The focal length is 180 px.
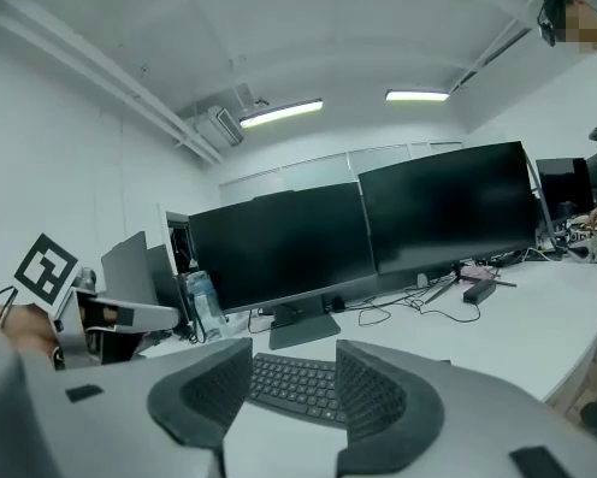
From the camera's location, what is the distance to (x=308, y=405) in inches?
8.95

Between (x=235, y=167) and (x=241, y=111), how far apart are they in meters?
0.996

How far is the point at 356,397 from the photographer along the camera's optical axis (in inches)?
2.99

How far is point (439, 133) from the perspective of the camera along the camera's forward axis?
2.821 metres

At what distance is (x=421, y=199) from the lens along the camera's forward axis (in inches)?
20.40

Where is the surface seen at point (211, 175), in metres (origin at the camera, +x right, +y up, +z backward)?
(-1.631, 1.223, -3.173)

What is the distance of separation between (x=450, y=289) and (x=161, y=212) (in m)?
2.664

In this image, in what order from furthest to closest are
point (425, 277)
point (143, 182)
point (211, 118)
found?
point (211, 118)
point (143, 182)
point (425, 277)

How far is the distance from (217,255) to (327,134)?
3227mm

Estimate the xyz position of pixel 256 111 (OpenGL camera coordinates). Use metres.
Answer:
(-0.674, 2.130, -2.687)

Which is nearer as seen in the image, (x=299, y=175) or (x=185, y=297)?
(x=185, y=297)

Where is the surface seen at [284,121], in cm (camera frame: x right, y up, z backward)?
(-24.3, 215.8, -304.5)

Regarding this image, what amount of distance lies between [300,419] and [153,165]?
2762 mm

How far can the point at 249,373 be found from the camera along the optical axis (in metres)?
0.094

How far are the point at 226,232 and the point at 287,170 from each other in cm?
281.6

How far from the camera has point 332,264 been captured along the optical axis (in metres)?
0.544

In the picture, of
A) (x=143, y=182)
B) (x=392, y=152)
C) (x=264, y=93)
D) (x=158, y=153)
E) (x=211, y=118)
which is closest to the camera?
(x=143, y=182)

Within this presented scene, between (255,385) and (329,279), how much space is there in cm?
35.0

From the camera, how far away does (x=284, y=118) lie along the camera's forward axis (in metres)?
3.041

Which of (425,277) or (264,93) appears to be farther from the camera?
(264,93)

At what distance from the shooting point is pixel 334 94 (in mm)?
2947

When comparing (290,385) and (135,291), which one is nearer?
(290,385)

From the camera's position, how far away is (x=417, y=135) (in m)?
2.868
